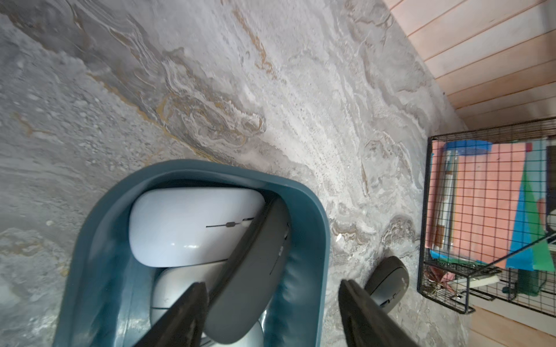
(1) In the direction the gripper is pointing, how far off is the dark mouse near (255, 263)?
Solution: About 3.9 cm.
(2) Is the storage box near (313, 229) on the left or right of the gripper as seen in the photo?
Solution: Right.
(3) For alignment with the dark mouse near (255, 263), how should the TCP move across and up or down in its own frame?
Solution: 1.3 cm left, then 3.0 cm down.
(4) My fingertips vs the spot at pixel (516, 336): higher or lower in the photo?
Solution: Higher.
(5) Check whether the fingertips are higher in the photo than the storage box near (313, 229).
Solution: No.
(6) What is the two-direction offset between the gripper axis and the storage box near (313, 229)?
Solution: 3.7 cm right, then 3.1 cm down.
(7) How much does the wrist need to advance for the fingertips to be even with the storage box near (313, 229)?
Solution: About 7.5 cm.
